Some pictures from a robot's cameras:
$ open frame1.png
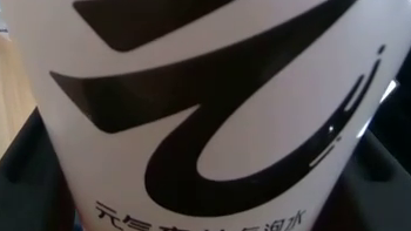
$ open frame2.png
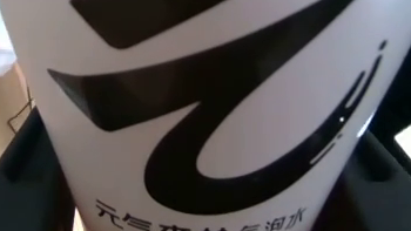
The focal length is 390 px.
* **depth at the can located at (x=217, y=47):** 5.0 centimetres.
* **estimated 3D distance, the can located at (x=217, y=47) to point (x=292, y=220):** 4.4 centimetres.
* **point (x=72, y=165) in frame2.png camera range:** 7.3 centimetres.
